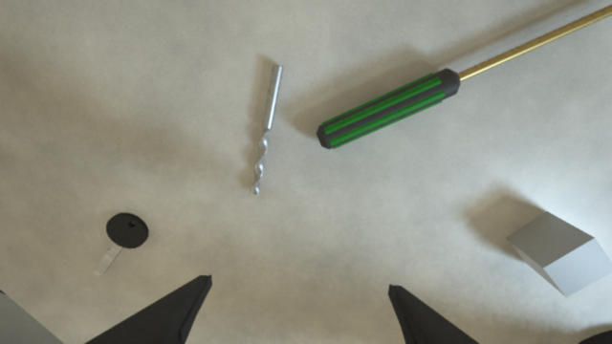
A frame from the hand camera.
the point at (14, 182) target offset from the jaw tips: 0.180 meters left, 0.031 meters up and 0.052 meters forward
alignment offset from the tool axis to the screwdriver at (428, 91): 0.062 meters right and 0.085 meters up
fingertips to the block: 0.147 meters
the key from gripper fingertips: 0.130 meters
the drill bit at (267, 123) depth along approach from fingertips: 0.044 meters
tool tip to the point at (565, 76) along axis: 0.050 meters
